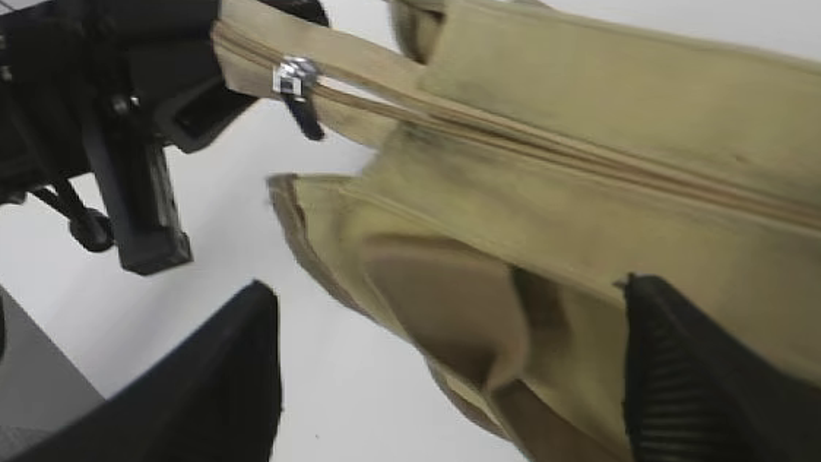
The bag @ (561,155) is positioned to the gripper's right.
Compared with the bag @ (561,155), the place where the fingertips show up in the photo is lower.
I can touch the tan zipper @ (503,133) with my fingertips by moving 1.7cm right, 0.0cm up and 10.0cm forward.
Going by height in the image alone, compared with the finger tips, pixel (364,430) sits lower.
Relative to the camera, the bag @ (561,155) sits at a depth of 20.2cm.
